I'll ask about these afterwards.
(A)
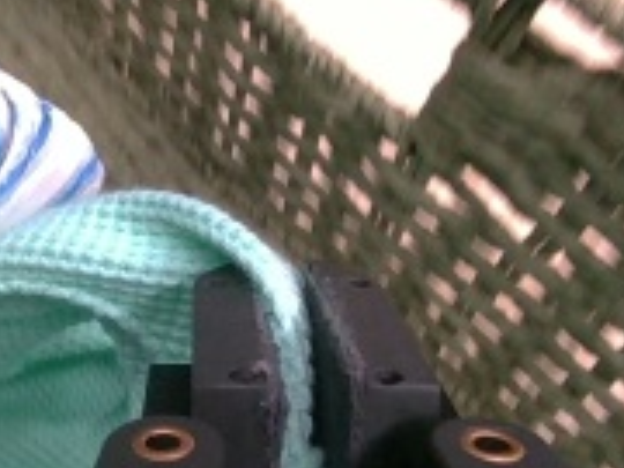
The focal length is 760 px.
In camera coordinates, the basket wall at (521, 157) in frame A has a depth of 140 millimetres.
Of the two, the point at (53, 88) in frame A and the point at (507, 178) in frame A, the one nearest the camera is the point at (507, 178) in frame A.
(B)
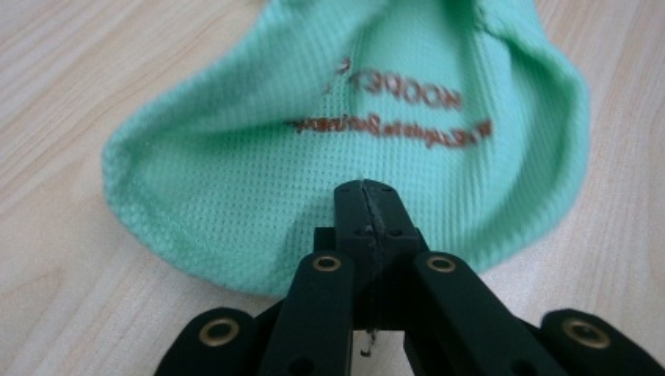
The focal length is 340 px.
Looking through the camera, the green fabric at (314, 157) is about 101 millimetres away.
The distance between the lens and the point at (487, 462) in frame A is 70 millimetres.
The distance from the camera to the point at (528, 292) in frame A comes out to 161 millimetres.
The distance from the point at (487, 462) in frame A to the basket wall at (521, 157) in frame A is 81 millimetres.
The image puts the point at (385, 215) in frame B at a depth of 83 millimetres.
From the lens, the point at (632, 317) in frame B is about 110 millimetres away.
